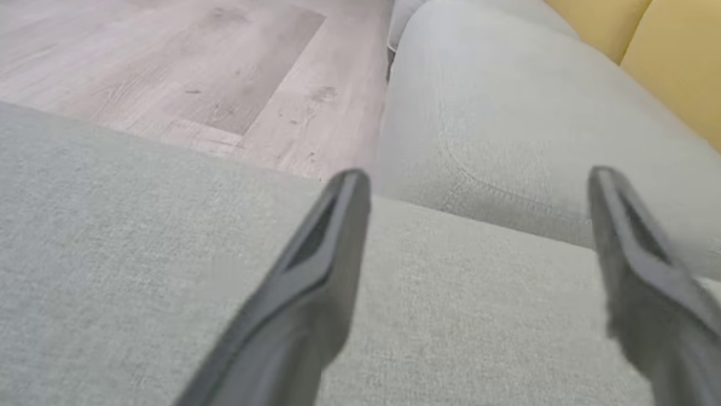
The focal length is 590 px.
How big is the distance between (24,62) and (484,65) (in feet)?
3.016

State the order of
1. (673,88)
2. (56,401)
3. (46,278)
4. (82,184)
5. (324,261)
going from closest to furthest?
1. (324,261)
2. (56,401)
3. (46,278)
4. (82,184)
5. (673,88)

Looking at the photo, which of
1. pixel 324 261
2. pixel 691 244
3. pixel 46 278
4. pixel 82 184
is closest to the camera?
pixel 324 261

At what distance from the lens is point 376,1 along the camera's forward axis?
2822mm

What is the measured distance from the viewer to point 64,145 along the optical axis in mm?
379

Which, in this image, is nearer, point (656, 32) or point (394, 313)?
point (394, 313)

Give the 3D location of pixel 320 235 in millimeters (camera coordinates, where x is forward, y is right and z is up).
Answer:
(93, -6, -5)

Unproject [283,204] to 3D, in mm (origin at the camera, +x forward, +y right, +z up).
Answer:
(384, -46, 0)

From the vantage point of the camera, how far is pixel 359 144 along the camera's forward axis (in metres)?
1.370

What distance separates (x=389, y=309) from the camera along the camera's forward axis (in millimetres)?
304

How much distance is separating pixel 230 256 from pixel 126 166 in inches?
4.22

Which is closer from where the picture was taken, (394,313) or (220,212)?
(394,313)

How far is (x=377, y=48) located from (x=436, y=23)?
0.915 m

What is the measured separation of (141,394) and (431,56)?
849 millimetres

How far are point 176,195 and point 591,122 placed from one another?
0.592m

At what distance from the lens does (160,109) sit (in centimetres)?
125.1

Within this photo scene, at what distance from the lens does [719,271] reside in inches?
23.51

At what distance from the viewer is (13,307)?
0.253 m

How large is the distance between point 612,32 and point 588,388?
5.185 ft

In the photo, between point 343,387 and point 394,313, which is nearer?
point 343,387

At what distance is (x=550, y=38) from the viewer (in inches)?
49.79

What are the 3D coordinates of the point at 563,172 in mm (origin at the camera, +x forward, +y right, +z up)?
(621, 221, 32)

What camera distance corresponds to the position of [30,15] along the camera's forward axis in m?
1.471
